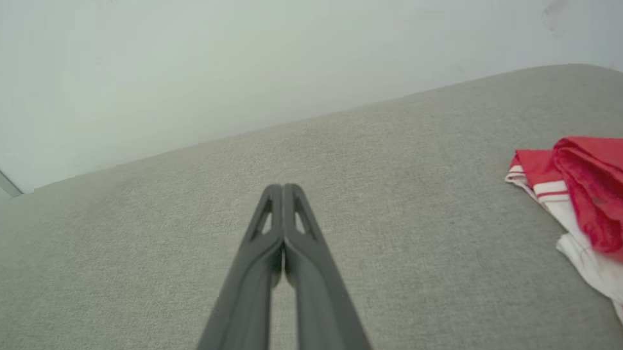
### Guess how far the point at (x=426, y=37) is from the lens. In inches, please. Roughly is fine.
24 in

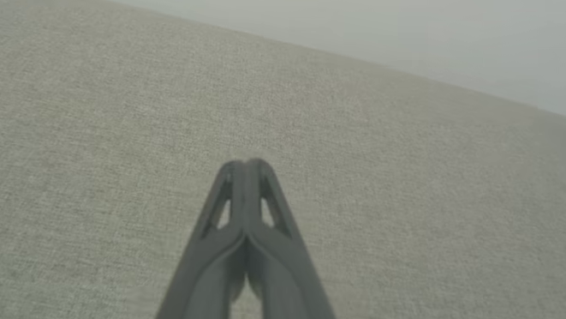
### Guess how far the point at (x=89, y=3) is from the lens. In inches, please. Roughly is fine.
17 in

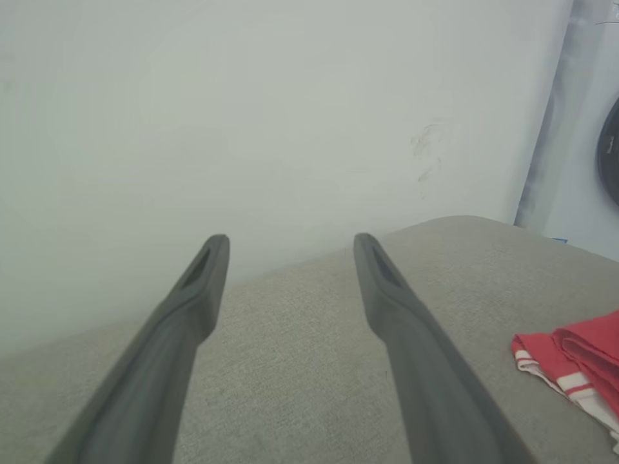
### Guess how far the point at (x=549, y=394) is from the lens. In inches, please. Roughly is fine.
10 in

